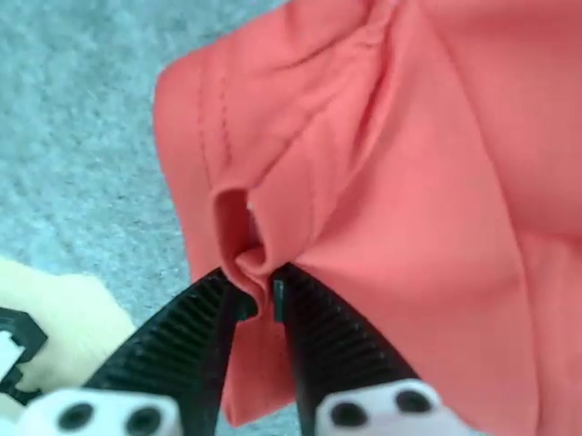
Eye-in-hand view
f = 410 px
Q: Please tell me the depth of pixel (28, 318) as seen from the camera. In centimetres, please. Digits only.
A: 13.7
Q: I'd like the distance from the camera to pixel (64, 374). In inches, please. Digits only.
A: 6.0
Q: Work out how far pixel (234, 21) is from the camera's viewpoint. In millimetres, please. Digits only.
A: 80
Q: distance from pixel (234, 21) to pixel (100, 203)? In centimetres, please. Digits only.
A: 5.6
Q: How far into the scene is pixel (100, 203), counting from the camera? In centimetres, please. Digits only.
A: 10.4
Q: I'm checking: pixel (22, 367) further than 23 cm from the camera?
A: nope
